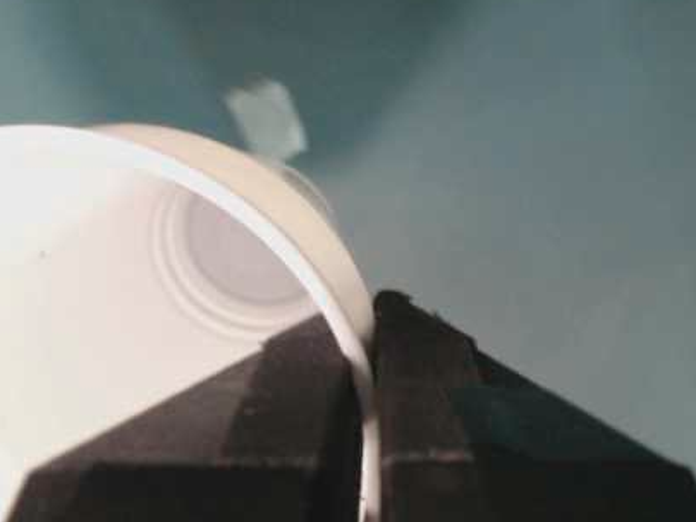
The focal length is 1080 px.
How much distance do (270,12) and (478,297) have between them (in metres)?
0.08

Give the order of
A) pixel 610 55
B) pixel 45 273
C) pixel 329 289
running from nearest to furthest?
pixel 329 289 → pixel 45 273 → pixel 610 55

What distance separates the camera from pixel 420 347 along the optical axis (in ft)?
0.34

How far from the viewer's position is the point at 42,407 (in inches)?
6.08

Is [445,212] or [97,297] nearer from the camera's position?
[97,297]

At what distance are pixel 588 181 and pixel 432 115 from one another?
3.6 cm

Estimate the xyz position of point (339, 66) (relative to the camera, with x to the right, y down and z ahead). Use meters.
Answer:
(-0.002, -0.040, 0.227)

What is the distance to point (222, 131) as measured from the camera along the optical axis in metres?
0.24

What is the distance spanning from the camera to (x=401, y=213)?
0.784ft

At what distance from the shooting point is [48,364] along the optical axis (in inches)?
6.17

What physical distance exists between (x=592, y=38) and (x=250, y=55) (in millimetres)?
70

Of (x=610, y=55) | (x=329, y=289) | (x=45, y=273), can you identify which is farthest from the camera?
(x=610, y=55)

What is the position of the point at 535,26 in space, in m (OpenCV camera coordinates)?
(0.038, -0.047, 0.218)

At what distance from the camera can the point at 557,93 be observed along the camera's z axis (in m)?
0.22

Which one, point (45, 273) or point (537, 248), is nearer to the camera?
point (45, 273)

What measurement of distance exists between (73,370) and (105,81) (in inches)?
3.75

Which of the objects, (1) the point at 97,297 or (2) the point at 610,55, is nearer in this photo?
(1) the point at 97,297

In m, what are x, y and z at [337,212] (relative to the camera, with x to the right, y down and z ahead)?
(-0.002, -0.011, 0.241)

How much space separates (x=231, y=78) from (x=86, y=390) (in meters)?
0.09

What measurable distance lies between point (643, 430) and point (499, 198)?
68mm

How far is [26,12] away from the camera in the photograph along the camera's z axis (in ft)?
0.76

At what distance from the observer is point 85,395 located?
0.16m

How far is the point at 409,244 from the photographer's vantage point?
24.2cm
